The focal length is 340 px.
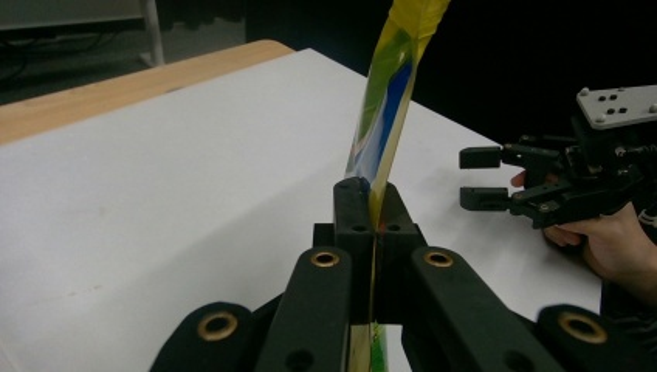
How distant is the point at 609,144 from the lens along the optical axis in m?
0.288

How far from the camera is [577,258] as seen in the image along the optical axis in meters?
0.389

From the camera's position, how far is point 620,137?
288 mm

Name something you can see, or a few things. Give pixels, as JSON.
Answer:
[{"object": "pouch", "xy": [388, 117]}]

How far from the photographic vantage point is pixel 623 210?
0.318 meters
